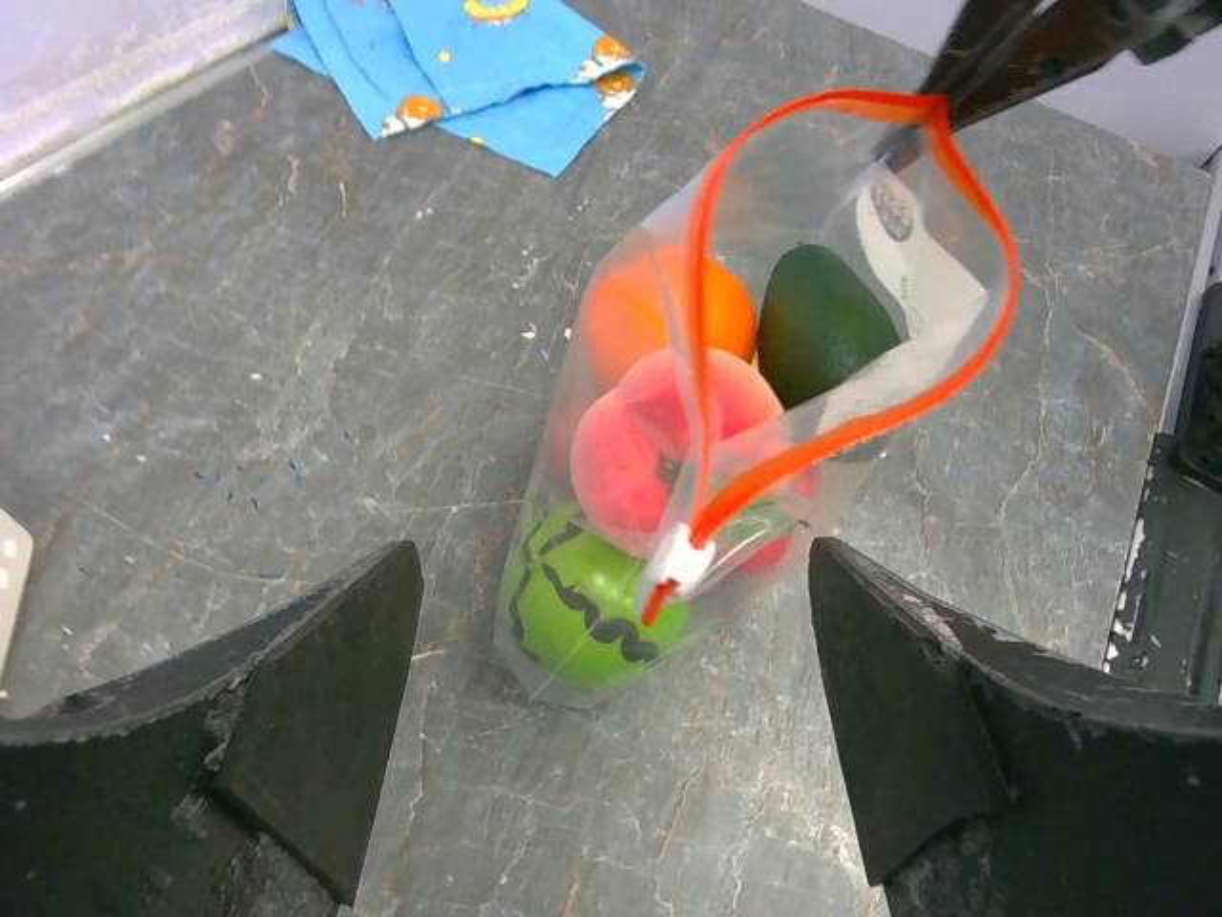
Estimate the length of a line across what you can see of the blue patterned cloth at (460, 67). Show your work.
True span ~ 27.4 cm
Edge pixels: (290, 32), (624, 102)
Span in pixels = sqrt((624 - 290)**2 + (102 - 32)**2) = 341 px
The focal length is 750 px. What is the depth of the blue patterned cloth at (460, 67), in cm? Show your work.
Distance from the camera = focal length * true span / span in pixels = 750 * 27.4 / 341 = 60.3 cm
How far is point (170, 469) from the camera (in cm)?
38.4
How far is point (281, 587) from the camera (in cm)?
35.8
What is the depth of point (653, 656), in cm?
27.5
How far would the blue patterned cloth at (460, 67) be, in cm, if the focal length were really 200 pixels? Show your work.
Distance from the camera = focal length * true span / span in pixels = 200 * 27.4 / 341 = 16.1 cm
